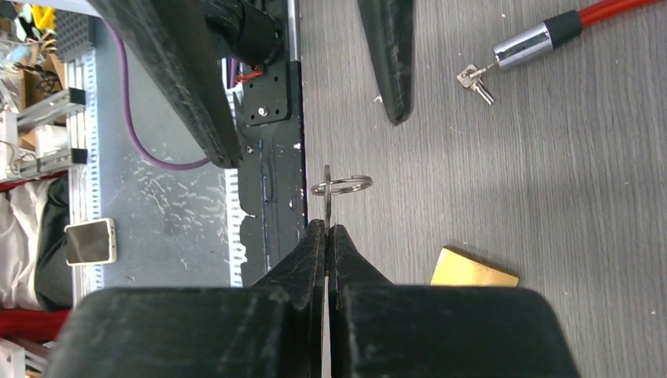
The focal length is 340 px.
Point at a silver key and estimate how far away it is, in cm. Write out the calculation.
Location: (471, 83)
Opposite edges: (464, 70), (492, 103)
Apparent size = √((492 − 464)² + (103 − 70)²) = 43 px
Real size ≈ 4.0 cm
Distance from the camera = focal length × real size ÷ apparent size = 340 × 4.0 ÷ 43 = 31.6 cm
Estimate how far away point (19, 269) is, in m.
0.793
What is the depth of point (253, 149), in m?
0.438
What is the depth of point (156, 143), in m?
0.541
